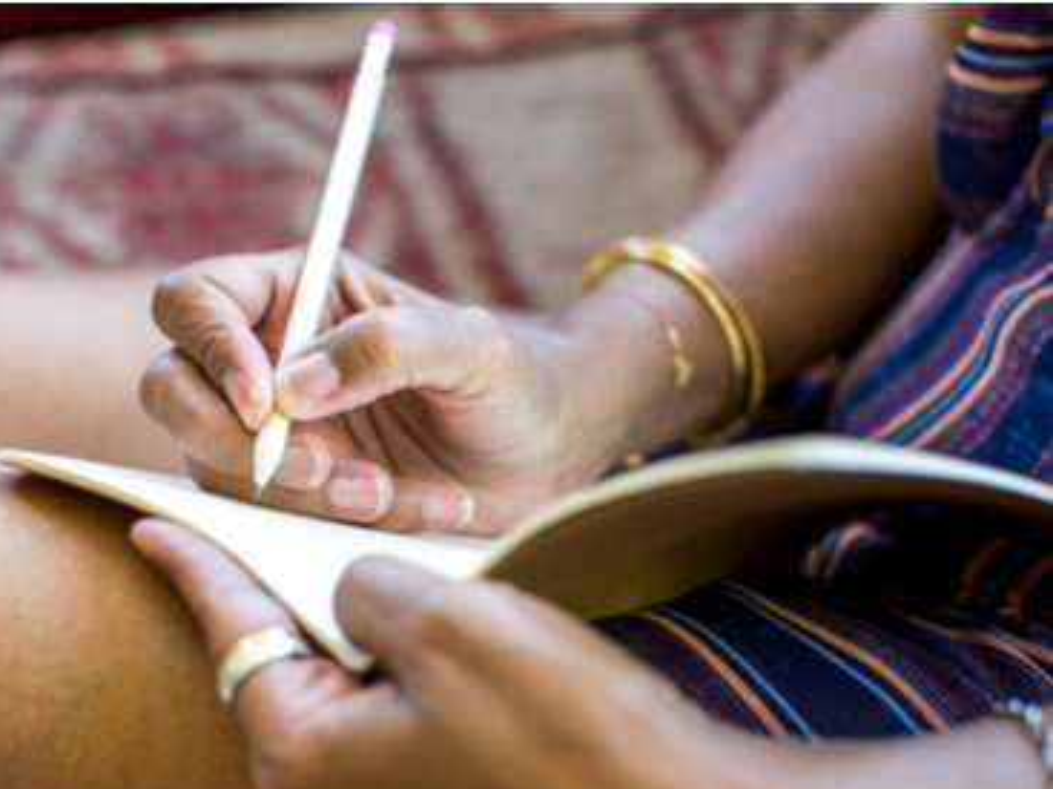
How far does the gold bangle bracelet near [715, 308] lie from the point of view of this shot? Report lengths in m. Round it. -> 0.58 metres
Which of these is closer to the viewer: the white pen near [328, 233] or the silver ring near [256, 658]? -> The silver ring
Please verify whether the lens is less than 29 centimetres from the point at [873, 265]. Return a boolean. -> False
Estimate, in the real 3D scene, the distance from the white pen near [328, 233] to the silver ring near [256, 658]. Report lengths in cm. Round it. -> 13 centimetres
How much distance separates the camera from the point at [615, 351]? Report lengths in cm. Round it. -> 55 centimetres
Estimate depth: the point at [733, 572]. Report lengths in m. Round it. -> 0.49 metres
